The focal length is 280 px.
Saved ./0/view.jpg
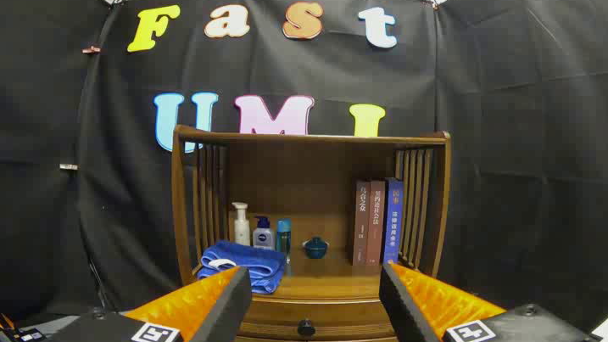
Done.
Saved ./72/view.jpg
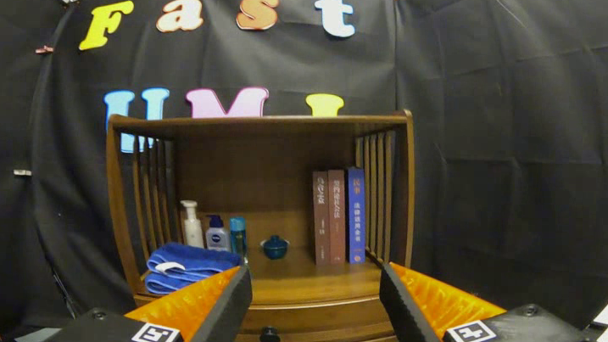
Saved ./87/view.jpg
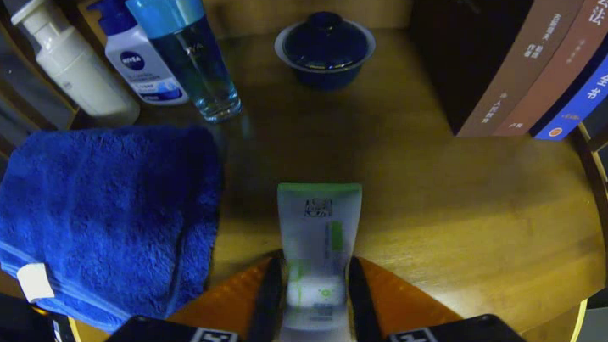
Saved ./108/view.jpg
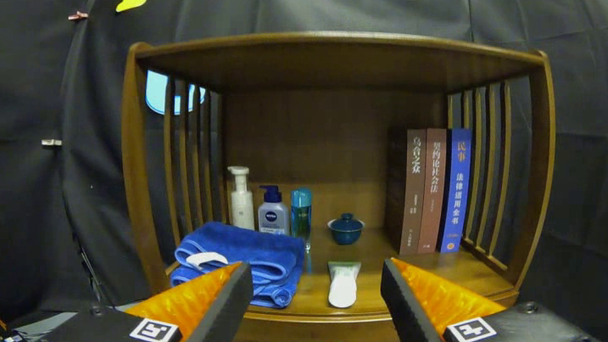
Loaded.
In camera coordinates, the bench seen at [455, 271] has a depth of 0.393 meters.
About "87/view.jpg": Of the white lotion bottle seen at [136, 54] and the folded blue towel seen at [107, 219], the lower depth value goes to the folded blue towel.
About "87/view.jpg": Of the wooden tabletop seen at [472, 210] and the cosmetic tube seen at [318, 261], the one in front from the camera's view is the cosmetic tube.
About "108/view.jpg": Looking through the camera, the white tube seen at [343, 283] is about 0.363 meters away.
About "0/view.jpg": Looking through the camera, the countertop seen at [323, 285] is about 0.596 meters away.
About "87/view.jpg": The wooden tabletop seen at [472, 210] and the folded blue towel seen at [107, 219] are 0.228 meters apart.
